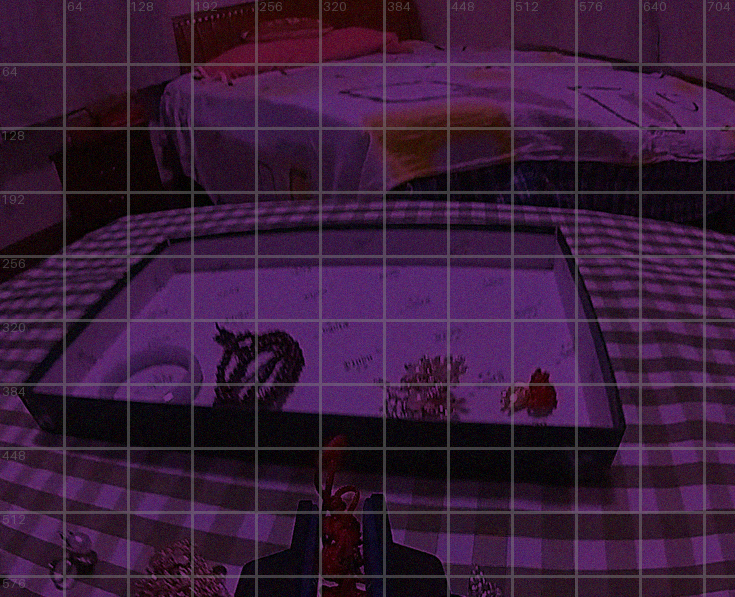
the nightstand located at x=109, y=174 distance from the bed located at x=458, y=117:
186.0 cm
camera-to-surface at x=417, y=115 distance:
61.8 cm
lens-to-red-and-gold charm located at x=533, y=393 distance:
24.1 cm
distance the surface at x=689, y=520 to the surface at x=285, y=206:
53.9 cm
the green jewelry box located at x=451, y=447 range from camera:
20.2 cm
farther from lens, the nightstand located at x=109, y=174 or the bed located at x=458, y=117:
the nightstand
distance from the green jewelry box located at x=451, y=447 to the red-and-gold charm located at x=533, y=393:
6.4 cm
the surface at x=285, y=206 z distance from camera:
60.6 cm
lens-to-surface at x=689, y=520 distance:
17.3 cm
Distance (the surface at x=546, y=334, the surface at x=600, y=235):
22.7 cm
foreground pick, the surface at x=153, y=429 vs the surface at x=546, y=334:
the surface at x=153, y=429
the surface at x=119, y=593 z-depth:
16.7 cm
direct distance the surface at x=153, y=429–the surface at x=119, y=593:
8.9 cm
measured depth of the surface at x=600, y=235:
46.6 cm
